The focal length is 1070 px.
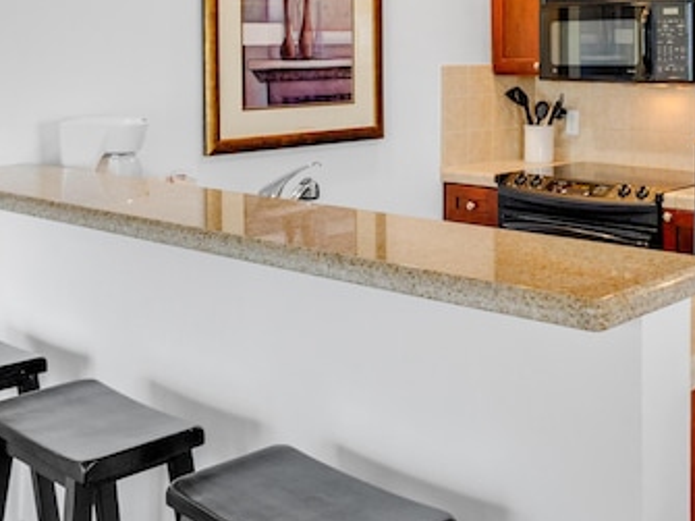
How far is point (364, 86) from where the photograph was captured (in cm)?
402

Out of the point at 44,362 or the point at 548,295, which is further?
the point at 44,362

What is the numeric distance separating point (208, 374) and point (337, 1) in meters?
2.08

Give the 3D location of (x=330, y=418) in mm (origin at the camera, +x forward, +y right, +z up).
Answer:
(1889, -28, -276)

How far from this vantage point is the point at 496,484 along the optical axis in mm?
1605

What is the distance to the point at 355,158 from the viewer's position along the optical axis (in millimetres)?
4071

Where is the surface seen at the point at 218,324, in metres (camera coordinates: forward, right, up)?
(2.13, -0.25, -0.13)

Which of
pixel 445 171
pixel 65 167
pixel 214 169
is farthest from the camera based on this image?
pixel 445 171

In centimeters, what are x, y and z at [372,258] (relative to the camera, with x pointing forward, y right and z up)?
(161, 4, 0)

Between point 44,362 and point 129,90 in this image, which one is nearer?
point 44,362

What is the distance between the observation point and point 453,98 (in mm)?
4425

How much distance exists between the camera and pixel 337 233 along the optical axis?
6.07 feet

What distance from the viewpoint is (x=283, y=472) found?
1.70 m

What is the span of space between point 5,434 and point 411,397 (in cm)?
78

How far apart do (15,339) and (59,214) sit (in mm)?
622

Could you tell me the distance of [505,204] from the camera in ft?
13.6

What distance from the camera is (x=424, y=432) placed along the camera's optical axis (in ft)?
5.62

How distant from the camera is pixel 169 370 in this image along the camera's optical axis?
7.49ft

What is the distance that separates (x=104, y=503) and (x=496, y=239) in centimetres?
101

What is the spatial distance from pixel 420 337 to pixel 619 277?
0.39 metres

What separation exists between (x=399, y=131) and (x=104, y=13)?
138cm

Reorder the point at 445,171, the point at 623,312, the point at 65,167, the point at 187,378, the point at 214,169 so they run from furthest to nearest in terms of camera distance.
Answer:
1. the point at 445,171
2. the point at 214,169
3. the point at 65,167
4. the point at 187,378
5. the point at 623,312

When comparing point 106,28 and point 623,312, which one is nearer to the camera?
point 623,312
